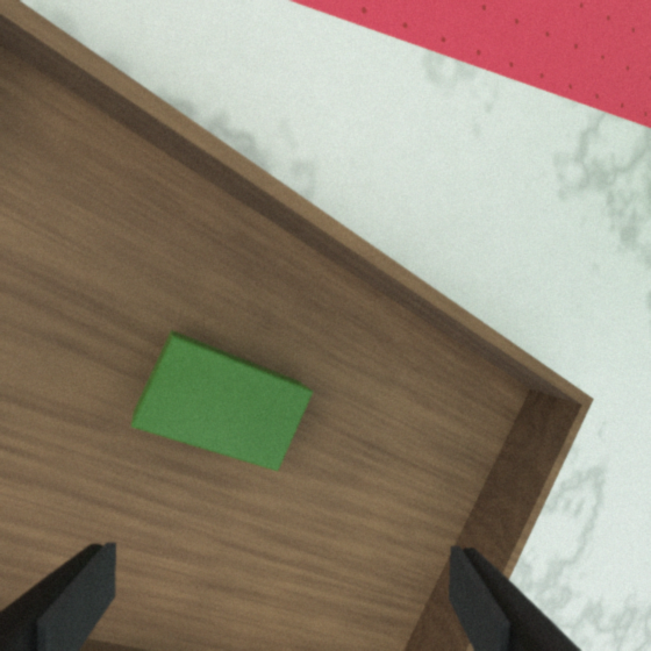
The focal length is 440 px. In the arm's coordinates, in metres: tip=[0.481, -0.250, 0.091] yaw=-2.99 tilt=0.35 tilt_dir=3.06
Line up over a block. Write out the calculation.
Block: pixel (221, 402)
Spot straight below the gripper: (231, 449)
Error right in the image: about -0.006 m
Error up in the image: about 0.024 m
Image right, in the arm's axes = (cos(yaw), sin(yaw)) = (cos(-2.99), sin(-2.99)) = (-0.989, -0.151)
Image up, in the arm's axes = (-sin(yaw), cos(yaw)) = (0.151, -0.989)
Move = error right * image right + error up * image up = -0.006 * (-0.989, -0.151) + 0.024 * (0.151, -0.989) = (0.010, -0.023) m
Goal = tip + move = (0.481, -0.250) + (0.010, -0.023) = (0.491, -0.273) m
Length of the move = sqrt(0.010^2 + (-0.023)^2) = 0.025 m
Lined up before moving (within 0.02 m)? 0.025 >= 0.02, so no
